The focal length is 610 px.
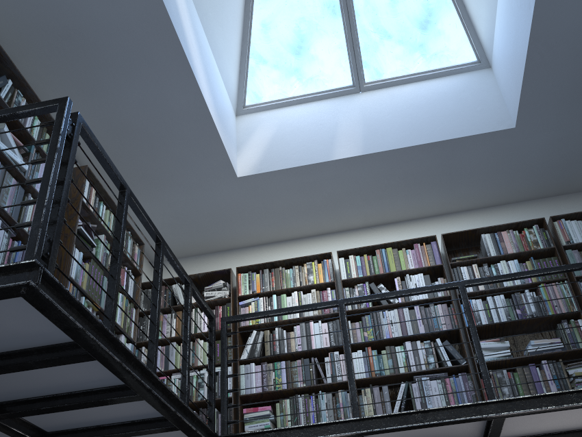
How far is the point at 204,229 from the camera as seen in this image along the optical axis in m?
5.51

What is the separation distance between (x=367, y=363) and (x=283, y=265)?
3.89 ft

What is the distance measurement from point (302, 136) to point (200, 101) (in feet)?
3.65

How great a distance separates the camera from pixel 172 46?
3.84m

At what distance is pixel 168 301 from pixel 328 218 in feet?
5.23

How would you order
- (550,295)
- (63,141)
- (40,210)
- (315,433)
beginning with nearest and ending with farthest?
1. (40,210)
2. (63,141)
3. (315,433)
4. (550,295)

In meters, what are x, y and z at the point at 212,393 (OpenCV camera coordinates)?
(-0.51, 1.14, 3.99)

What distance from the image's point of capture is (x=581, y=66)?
4.23m

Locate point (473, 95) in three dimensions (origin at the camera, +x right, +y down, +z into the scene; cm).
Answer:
(150, -101, 496)

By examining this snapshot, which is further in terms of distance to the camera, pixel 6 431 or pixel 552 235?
pixel 552 235

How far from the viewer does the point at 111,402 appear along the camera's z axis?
303 cm

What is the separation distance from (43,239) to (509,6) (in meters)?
3.59

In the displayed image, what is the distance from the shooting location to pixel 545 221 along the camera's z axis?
5.04 m

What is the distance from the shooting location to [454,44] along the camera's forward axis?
5.06m

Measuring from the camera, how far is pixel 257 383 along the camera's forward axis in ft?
15.6

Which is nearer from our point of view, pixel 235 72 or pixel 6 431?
pixel 6 431

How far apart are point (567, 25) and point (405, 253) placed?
215 centimetres

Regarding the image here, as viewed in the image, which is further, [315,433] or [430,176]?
[430,176]

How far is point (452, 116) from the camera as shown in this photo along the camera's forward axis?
4.88 metres

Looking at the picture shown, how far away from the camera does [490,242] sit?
5066 mm

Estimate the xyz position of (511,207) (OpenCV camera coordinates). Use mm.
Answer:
(2004, -103, 5509)

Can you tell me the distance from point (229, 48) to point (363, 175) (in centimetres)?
152

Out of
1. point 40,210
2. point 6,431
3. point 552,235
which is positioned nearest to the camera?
point 40,210
